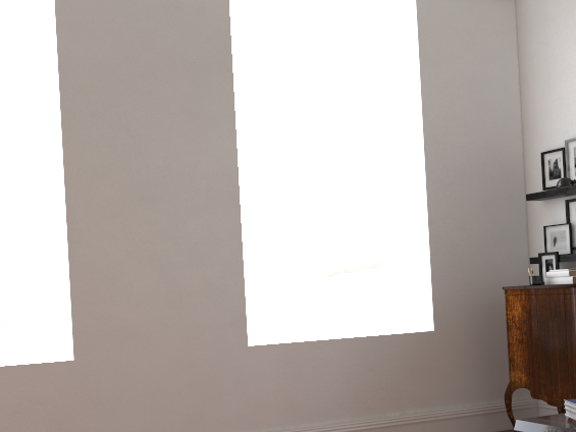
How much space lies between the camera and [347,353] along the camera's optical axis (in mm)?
6897

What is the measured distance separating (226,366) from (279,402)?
1.67 ft

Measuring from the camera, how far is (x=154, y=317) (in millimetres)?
6258

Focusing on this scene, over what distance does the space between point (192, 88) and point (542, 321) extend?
3050mm

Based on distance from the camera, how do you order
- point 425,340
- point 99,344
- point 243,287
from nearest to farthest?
1. point 99,344
2. point 243,287
3. point 425,340

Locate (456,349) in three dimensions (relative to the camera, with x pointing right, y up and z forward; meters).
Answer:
(1.37, -1.09, 7.34)

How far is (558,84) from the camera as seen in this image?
7460 millimetres

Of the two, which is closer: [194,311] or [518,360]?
[194,311]

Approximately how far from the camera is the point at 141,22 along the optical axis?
6.43 m

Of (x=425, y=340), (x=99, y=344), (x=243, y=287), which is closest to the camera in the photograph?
(x=99, y=344)

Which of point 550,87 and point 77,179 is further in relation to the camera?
point 550,87

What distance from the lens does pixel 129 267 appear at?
622 centimetres

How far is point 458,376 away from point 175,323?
96.9 inches

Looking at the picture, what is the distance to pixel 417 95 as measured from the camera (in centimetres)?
747

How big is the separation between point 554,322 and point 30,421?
12.2 ft

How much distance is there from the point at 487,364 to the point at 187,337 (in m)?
2.65

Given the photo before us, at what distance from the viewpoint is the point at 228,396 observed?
6.44 m

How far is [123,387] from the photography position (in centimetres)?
611

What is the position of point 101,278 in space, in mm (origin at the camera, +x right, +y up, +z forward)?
(-1272, -428, 6125)

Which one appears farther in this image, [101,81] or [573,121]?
[573,121]

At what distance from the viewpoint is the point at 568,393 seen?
6.35 metres

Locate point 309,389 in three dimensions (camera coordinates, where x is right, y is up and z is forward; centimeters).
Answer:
(16, -131, 673)

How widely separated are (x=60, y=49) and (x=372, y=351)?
319 cm
